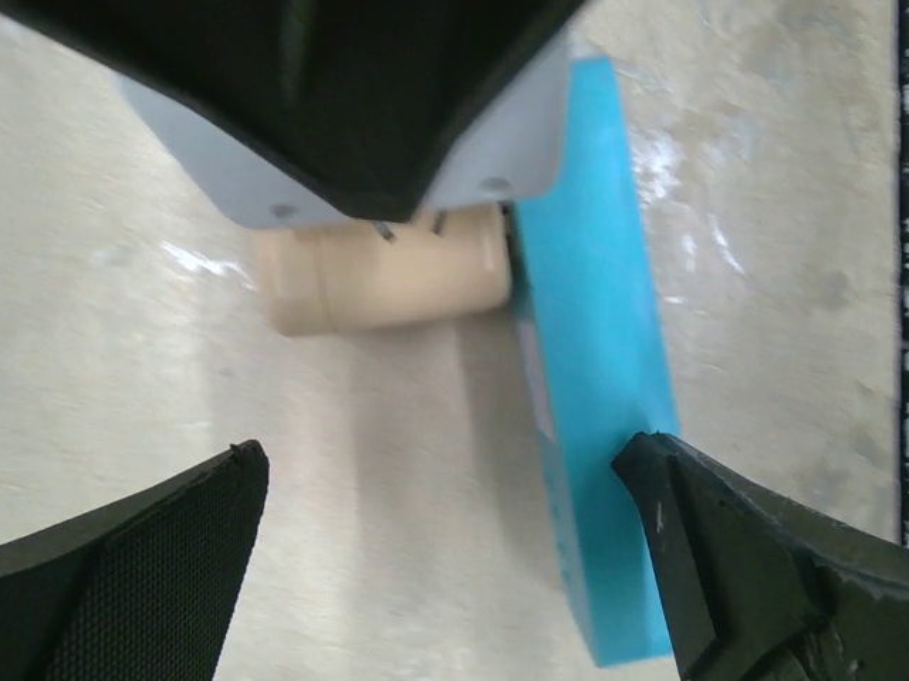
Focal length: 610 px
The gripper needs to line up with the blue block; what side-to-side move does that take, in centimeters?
right by 3
